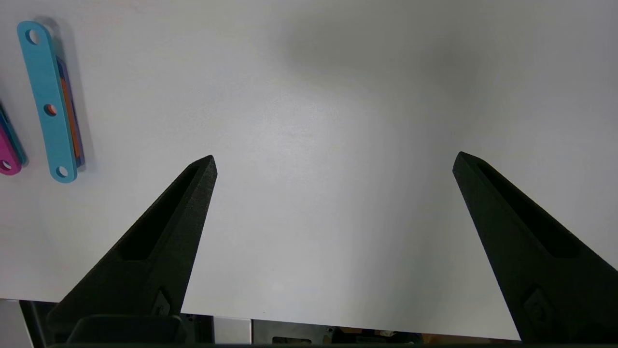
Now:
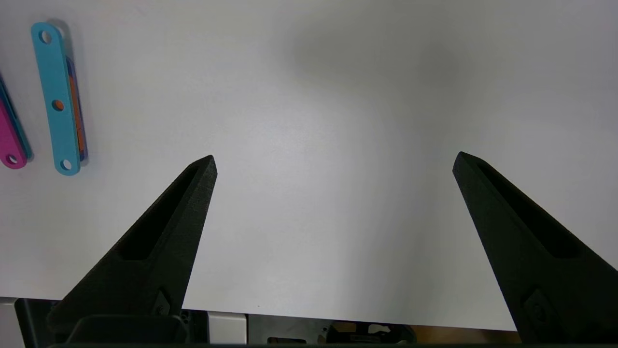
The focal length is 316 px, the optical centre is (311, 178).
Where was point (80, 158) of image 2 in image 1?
[76, 165]
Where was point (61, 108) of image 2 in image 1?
[53, 113]
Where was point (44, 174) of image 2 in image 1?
[40, 179]
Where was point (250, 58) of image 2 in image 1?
[253, 61]
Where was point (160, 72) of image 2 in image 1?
[157, 75]
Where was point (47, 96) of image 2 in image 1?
[38, 100]
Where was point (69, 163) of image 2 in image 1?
[65, 169]
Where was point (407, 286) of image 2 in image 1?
[413, 294]
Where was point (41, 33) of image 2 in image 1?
[29, 32]
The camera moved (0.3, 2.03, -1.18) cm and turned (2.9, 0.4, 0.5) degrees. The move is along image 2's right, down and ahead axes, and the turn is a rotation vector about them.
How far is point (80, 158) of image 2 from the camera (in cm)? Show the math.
Match in image 1: (76, 165)
Lens distortion: small
Without the rotation = (76, 165) rotated by (-2.9, -0.4, -0.5) degrees = (73, 183)
Parallax in y = 183 - 158 = 25 px
Pixels from centre = 183 - 178 = 5 px
Depth = (focal length * move down - pixels from centre * move ahead) / parallax = (316 * 2.03 - 5 * (-1.18)) / 25 = (641.48 - (-5.9)) / 25 = 647.38 / 25 = 25.9 cm
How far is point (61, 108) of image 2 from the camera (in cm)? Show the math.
Match in image 1: (53, 113)
Lens distortion: small
Without the rotation = (53, 113) rotated by (-2.9, -0.4, -0.5) degrees = (51, 131)
Parallax in y = 131 - 108 = 23 px
Pixels from centre = 131 - 178 = -47 px
Depth = (focal length * move down - pixels from centre * move ahead) / parallax = (316 * 2.03 - (-47) * (-1.18)) / 23 = (641.48 - 55.46) / 23 = 586.02 / 23 = 25.5 cm
